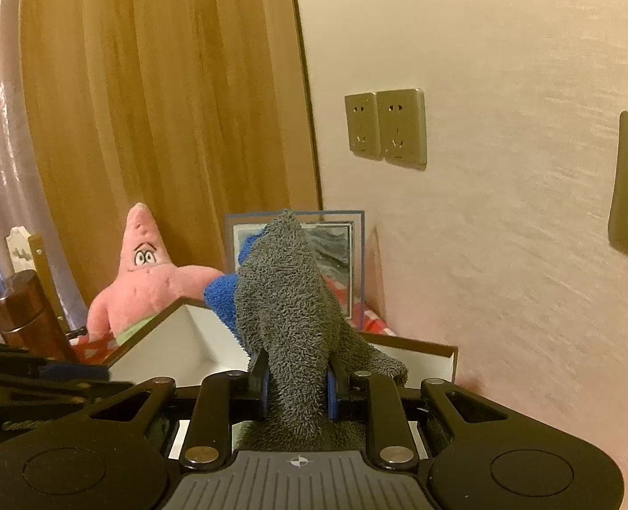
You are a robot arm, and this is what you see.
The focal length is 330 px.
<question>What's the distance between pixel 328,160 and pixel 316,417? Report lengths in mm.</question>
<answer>524mm</answer>
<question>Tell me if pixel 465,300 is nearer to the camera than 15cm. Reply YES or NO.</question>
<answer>NO</answer>
